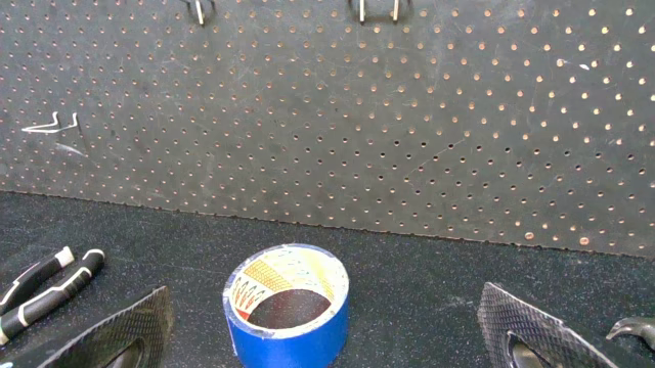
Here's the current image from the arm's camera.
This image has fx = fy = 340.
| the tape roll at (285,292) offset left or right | Left: 0.046 meters |
